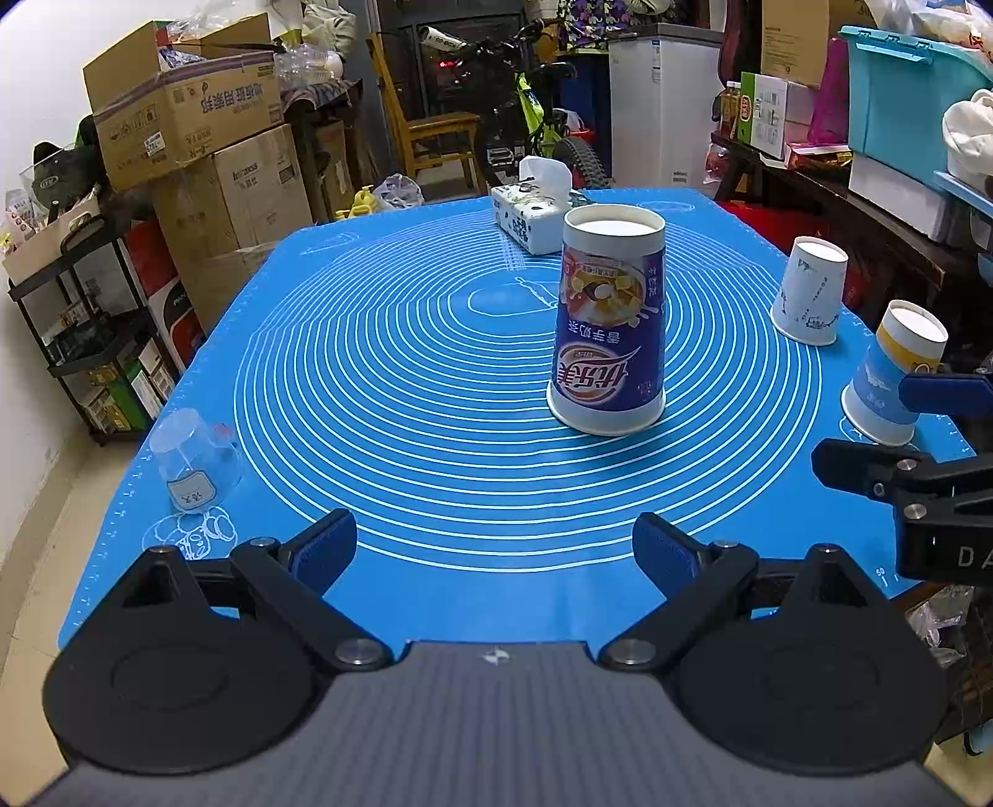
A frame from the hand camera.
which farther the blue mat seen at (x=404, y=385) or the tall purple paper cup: blue mat
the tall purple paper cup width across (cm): 6.0
